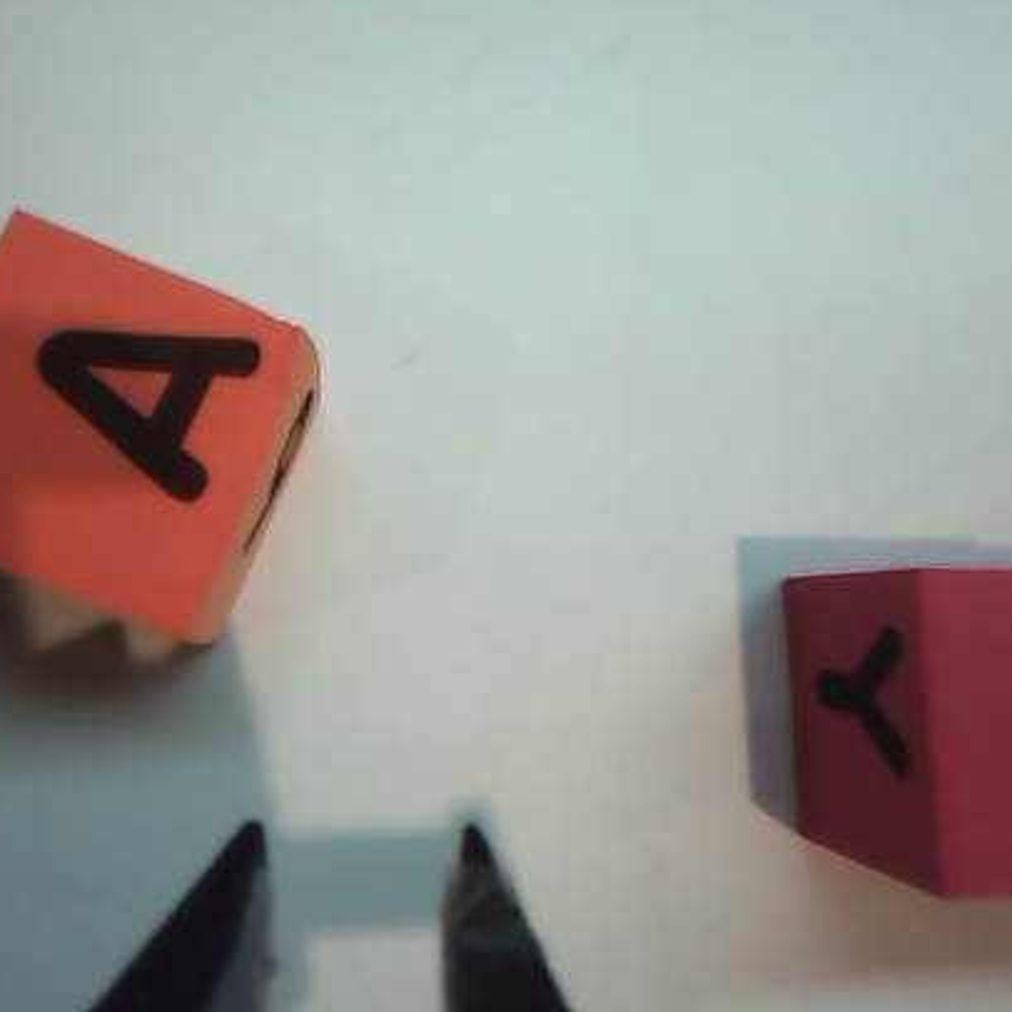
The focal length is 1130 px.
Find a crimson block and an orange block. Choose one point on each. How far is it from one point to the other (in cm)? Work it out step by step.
Crimson block: at (1008, 736), depth ≈ 17.7 cm
Orange block: at (98, 437), depth ≈ 16.7 cm
Gap across the image ≈ 14.6 cm
Depth gap = 17.7 - 16.7 = 1.0 cm
Distance = √(gap across the image² + depth gap²) = √(14.6² + 1.0²) = 14.6 cm
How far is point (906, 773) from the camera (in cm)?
18.3
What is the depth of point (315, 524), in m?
0.219
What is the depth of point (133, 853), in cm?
20.3
